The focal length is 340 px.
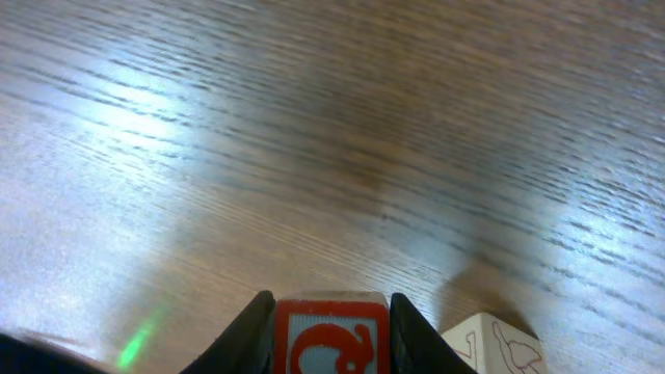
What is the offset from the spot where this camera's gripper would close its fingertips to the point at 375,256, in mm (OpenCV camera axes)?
(18, -8, 35)

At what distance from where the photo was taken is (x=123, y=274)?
194 mm

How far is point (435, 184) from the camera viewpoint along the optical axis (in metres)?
0.10

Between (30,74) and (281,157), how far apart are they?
0.319ft

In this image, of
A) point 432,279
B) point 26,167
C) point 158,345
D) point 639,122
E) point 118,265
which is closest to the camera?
point 639,122

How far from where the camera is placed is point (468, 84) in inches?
3.34

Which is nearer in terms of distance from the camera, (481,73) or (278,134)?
(481,73)

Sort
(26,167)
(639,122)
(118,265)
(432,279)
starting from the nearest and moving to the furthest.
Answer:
(639,122) < (432,279) < (26,167) < (118,265)

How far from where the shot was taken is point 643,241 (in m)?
0.10

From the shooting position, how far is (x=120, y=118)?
12.3 cm

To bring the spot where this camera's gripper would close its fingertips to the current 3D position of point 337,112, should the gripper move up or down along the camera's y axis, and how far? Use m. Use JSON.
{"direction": "up", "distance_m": 0.056}

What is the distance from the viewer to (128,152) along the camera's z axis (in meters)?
0.13

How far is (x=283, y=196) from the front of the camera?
124mm

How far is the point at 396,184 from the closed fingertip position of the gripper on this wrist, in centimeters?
4.3

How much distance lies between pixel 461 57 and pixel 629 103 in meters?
0.04

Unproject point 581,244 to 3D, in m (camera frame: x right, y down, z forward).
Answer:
(0.078, 0.018, 0.103)

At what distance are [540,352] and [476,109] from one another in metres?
0.11

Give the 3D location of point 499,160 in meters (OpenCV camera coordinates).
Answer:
(0.048, -0.007, 0.094)

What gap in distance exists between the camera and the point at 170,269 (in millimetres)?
175

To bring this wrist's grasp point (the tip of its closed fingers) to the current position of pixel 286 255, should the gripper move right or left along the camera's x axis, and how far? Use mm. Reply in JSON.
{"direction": "left", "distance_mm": 18}

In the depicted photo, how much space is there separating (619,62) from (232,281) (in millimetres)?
164

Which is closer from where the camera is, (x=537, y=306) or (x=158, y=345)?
(x=537, y=306)

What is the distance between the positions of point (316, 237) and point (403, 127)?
5.8cm

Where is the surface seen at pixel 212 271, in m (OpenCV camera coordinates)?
(-0.058, 0.042, 0.166)

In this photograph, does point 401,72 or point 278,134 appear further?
point 278,134

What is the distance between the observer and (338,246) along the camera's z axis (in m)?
0.13

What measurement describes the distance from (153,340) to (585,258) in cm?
26.4
